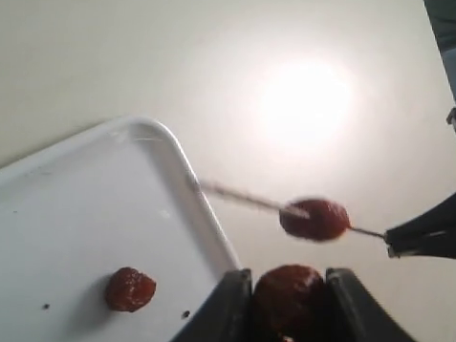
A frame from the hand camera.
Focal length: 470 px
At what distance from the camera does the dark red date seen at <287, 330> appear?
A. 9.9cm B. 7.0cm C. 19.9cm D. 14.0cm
A.
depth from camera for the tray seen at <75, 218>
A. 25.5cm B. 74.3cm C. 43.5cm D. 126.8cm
A.
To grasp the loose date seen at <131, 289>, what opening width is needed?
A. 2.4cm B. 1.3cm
A.
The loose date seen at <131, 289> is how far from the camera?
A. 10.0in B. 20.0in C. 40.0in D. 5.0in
A.
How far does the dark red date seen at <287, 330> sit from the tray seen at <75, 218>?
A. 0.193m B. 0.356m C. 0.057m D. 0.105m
A.
